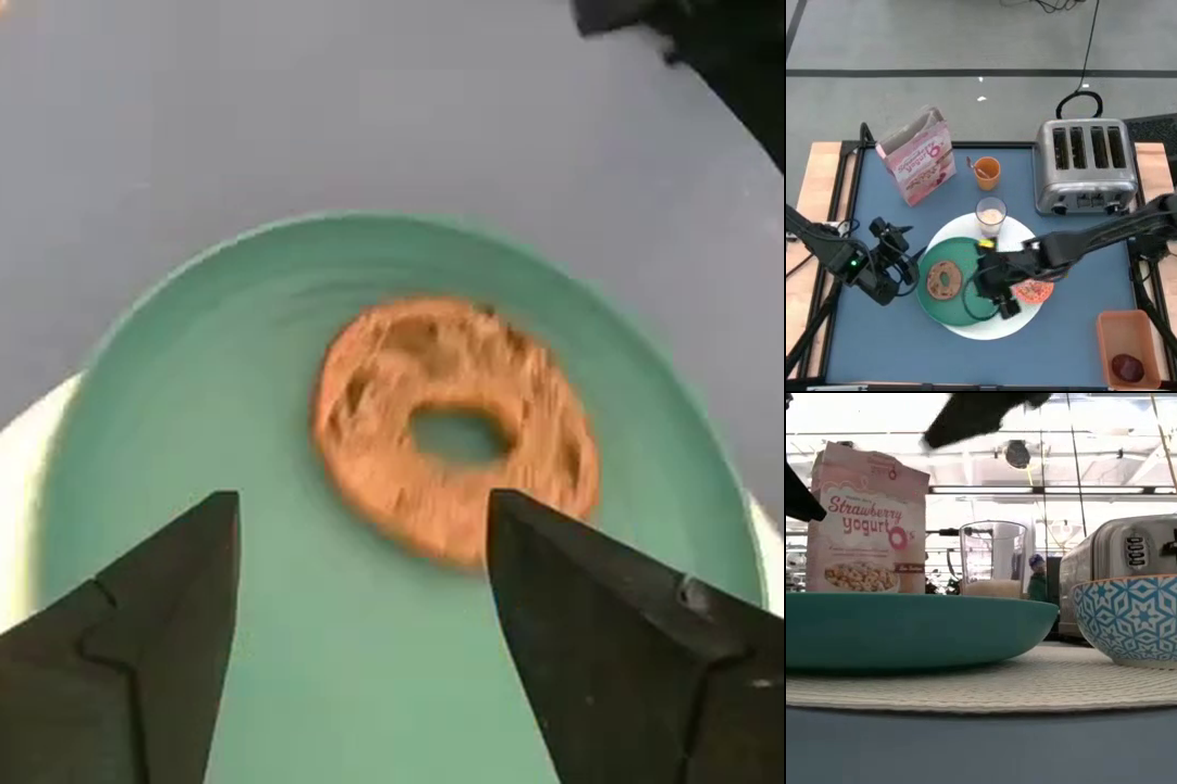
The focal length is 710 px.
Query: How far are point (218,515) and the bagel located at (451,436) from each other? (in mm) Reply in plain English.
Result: I'd say 187 mm.
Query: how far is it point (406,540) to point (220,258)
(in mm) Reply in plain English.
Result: About 119 mm apart.
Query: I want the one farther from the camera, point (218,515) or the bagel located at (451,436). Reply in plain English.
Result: The bagel located at (451,436) is deeper.
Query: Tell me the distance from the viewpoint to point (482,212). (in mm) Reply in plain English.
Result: The depth is 337 mm.
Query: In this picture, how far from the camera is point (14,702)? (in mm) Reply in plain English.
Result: Close to 36 mm.
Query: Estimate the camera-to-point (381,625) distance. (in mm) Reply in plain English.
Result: The depth is 252 mm.
